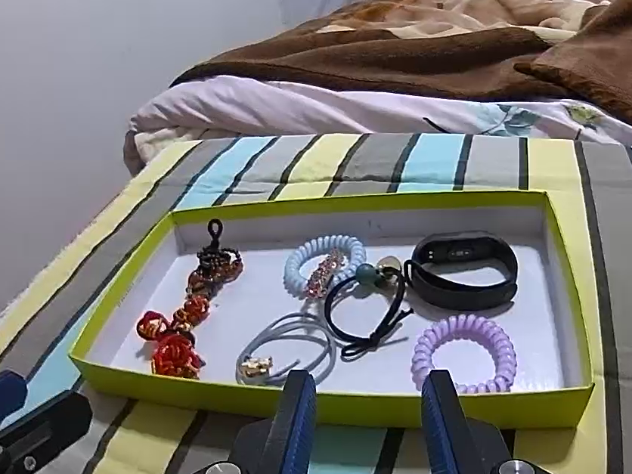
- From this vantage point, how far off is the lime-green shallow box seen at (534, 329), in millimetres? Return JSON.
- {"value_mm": 240}
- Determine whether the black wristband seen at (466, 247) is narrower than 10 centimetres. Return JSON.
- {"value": true}
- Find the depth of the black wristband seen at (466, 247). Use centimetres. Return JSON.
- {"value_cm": 28}
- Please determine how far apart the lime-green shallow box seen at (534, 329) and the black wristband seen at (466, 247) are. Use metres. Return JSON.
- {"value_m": 0.07}
